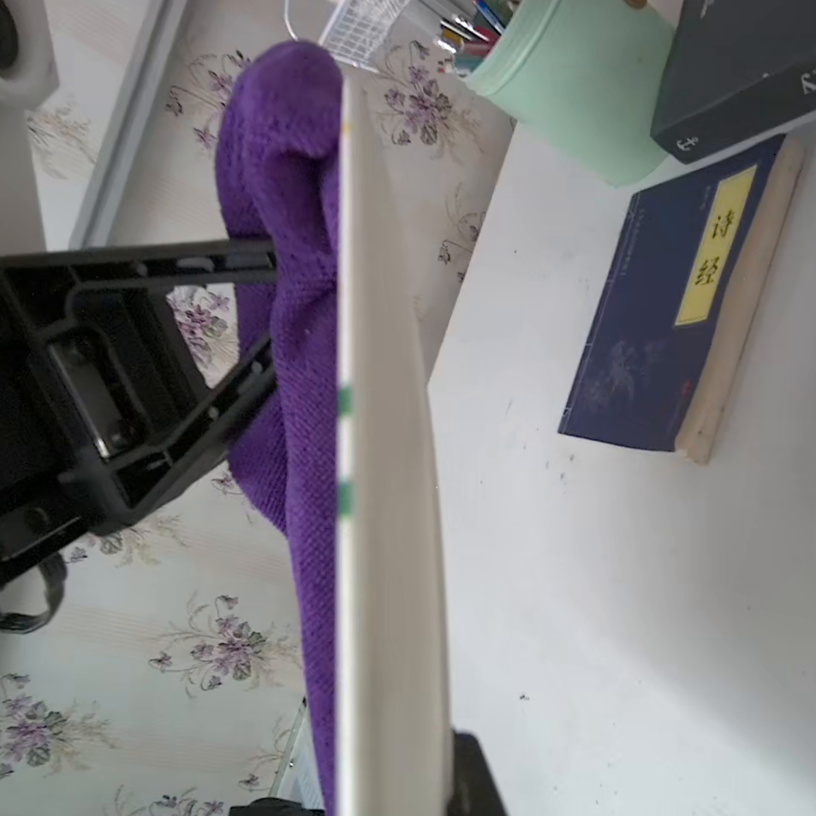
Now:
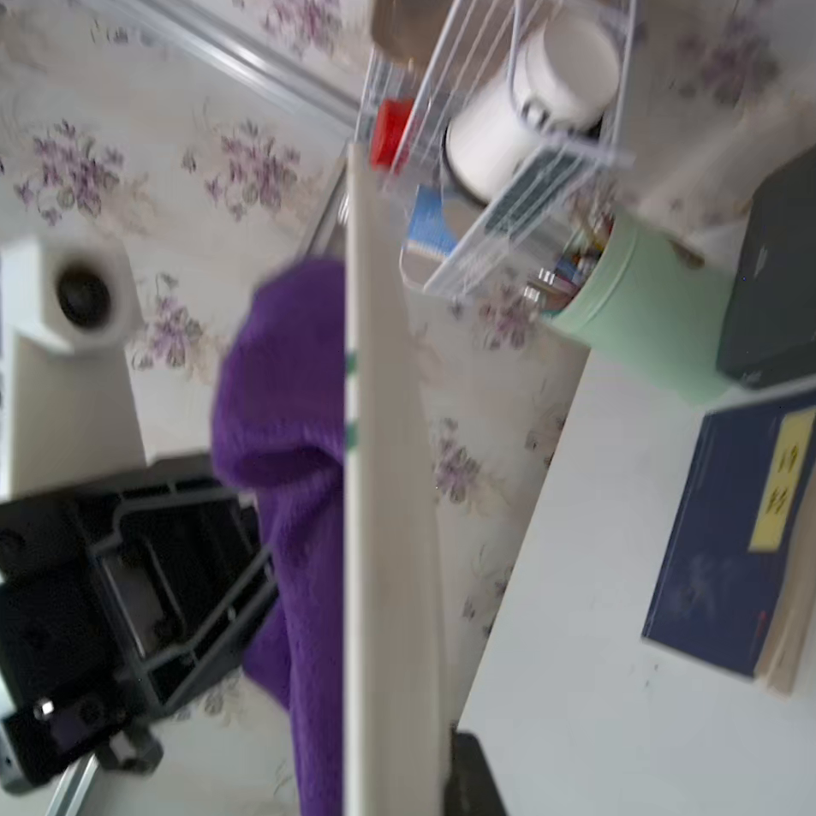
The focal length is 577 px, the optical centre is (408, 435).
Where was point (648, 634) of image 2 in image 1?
[564, 430]
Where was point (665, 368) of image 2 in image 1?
[595, 140]
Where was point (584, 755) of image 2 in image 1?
[497, 551]
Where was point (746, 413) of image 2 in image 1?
[677, 186]
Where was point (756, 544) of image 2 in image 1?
[682, 320]
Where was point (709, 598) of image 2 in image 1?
[629, 382]
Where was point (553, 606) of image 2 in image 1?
[467, 418]
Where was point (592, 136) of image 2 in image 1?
out of view
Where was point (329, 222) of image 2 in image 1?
out of view
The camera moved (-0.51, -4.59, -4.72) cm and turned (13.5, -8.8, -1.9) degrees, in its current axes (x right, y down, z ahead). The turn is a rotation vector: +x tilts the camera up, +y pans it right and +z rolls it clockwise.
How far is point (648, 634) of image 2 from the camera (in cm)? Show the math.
In image 1: (564, 430)
Lens distortion: small, but non-square pixels can throw off triangulation
Estimated depth ≈ 46.3 cm
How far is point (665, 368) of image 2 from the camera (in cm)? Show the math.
In image 1: (595, 140)
Lens distortion: small, but non-square pixels can throw off triangulation
Estimated depth ≈ 50.0 cm
